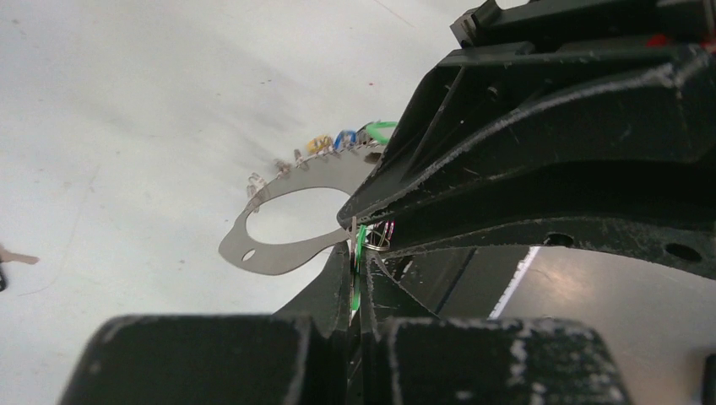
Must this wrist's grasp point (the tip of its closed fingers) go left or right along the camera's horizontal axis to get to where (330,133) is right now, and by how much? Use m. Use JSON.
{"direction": "left", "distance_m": 0.030}

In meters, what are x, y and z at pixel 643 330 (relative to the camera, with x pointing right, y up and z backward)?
(0.357, -0.161, -0.453)

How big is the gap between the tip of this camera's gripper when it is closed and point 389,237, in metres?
0.02

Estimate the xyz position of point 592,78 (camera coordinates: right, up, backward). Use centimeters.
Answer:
(5.7, 3.0, -8.8)

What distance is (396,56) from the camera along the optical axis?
37.7 centimetres

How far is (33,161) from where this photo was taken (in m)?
0.36

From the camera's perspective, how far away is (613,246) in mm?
112

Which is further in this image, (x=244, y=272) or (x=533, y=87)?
(x=244, y=272)

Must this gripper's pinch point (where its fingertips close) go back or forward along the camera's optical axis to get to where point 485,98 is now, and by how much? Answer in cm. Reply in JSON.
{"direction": "back", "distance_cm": 1.8}

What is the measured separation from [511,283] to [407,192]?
0.34m

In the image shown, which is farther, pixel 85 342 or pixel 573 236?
pixel 85 342

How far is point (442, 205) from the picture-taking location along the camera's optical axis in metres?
0.14

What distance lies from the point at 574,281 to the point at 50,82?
60.4 cm

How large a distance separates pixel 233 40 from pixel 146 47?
0.08 m

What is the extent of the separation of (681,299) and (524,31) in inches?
20.10

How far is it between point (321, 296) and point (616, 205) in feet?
0.28

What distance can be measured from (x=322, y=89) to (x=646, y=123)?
330mm

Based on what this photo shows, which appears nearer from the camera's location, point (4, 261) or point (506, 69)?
point (506, 69)

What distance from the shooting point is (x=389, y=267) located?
0.41m

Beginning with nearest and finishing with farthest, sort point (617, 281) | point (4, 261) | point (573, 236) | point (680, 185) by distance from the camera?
point (680, 185) → point (573, 236) → point (4, 261) → point (617, 281)

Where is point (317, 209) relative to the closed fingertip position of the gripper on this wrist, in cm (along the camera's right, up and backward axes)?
(-4.5, 1.2, -24.3)

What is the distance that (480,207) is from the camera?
135mm

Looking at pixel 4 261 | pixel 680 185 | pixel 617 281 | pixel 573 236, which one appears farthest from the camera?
pixel 617 281

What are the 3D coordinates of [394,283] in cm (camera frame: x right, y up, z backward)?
(0.9, -2.2, -9.8)

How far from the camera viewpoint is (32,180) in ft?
1.19

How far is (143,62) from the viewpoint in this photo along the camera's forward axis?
0.36 metres

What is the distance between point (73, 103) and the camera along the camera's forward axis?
1.167 feet
